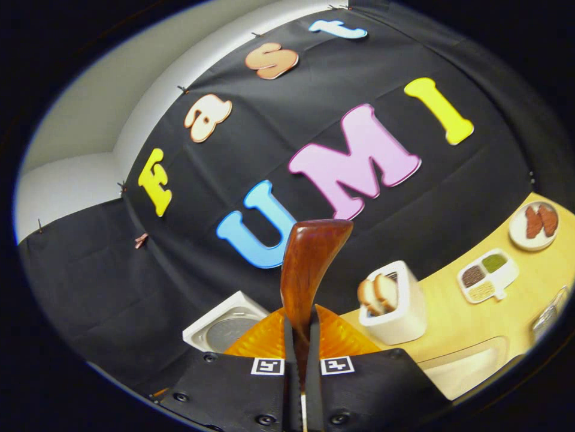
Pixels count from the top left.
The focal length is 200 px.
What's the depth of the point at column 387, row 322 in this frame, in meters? 0.308 meters
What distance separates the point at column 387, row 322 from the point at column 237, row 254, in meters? 0.650 meters
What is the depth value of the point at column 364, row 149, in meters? 0.533 meters
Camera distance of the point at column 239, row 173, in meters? 0.689 meters
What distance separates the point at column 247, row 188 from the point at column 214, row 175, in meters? 0.169 meters
